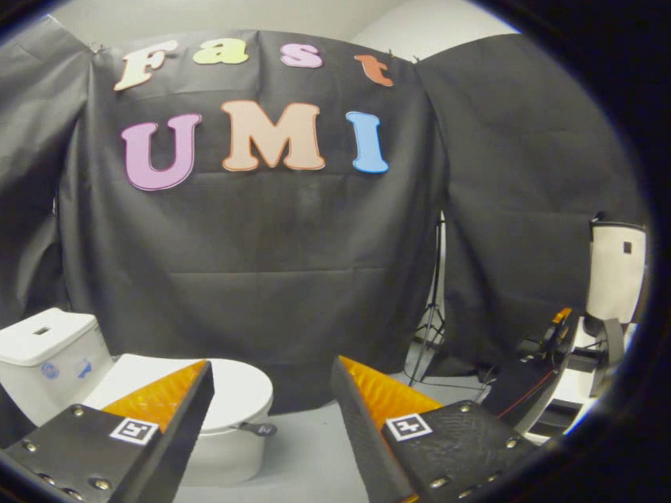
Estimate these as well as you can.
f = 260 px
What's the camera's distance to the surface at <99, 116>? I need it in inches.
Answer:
21.8
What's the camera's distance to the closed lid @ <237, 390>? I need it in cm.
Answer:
48.1
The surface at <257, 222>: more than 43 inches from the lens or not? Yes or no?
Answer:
no
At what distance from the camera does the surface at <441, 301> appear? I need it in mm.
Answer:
1244
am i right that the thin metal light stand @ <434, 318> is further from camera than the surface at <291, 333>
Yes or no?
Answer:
yes
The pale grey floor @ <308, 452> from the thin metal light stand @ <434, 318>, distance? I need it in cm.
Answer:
94.9
